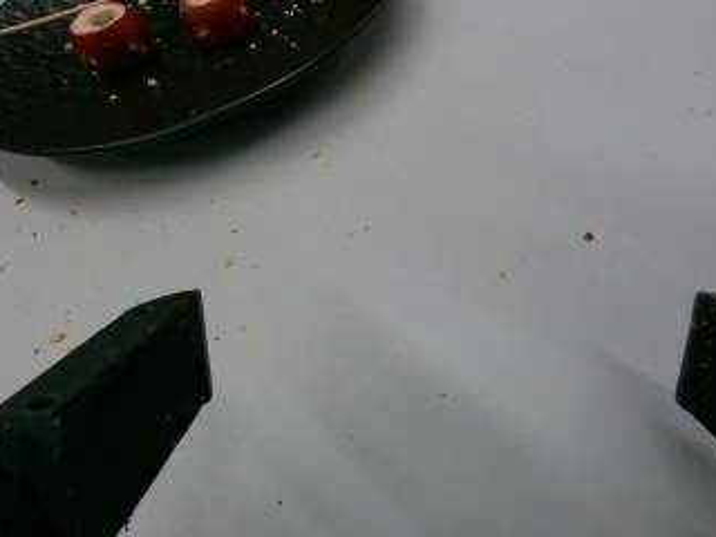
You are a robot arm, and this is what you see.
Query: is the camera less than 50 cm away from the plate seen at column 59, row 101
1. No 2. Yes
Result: 2
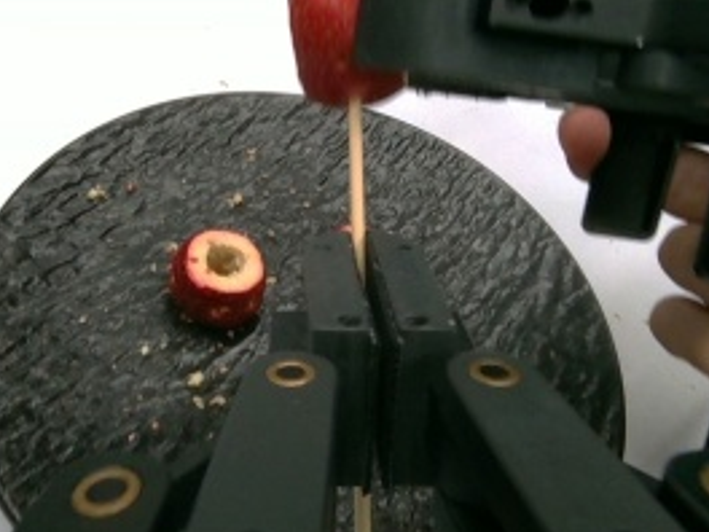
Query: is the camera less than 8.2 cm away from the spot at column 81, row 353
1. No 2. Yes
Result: 1
